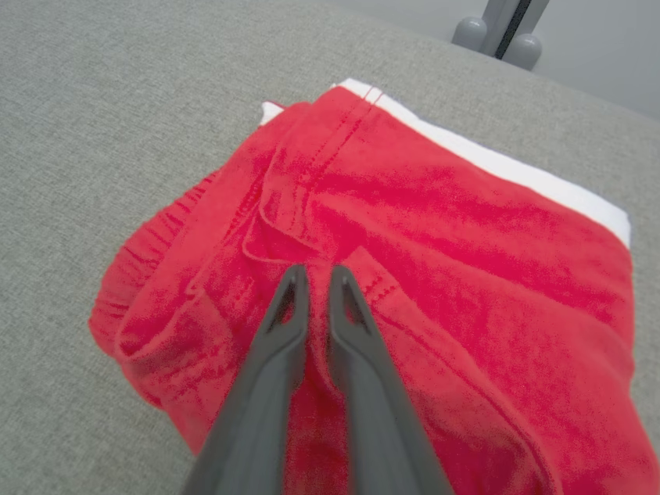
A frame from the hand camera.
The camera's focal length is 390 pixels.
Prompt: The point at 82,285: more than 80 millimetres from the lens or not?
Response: Yes.

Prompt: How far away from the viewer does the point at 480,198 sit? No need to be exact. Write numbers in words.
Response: One hundred forty millimetres.

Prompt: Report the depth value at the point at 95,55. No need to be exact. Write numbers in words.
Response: Two hundred fourteen millimetres.

